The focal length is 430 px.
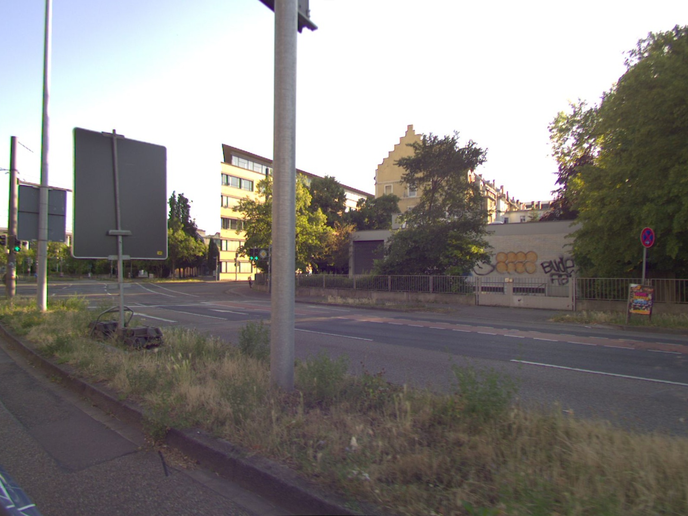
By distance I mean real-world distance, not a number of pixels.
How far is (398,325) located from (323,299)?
961cm

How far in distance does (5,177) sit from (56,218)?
1192 centimetres

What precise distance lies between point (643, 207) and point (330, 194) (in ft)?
111

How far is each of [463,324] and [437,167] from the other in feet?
35.5

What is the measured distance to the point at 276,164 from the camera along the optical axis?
4326 mm

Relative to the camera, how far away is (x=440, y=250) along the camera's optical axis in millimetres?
21531

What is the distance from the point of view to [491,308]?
19.8 meters

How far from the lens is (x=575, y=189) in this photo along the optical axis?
4608 centimetres

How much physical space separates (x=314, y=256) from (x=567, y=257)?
18722mm

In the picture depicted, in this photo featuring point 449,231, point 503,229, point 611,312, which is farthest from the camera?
point 503,229

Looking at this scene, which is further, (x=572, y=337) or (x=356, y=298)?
(x=356, y=298)

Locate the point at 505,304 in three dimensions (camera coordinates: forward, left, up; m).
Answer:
(19.18, -7.11, -1.99)

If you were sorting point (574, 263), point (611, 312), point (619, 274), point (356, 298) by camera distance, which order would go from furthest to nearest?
point (574, 263)
point (356, 298)
point (619, 274)
point (611, 312)

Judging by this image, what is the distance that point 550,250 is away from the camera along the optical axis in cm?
2999

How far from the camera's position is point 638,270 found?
1933cm

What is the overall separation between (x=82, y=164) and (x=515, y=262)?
1162 inches

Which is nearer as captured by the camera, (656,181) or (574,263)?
(656,181)

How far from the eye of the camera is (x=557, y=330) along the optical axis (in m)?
12.3

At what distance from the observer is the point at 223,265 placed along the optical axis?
69449 millimetres

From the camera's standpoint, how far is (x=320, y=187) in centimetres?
4706

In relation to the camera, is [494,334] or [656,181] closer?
[494,334]

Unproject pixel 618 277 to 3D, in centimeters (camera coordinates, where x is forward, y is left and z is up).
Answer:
(1799, -1129, -80)

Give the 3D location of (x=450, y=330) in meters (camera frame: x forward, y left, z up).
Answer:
(11.96, -2.94, -1.95)
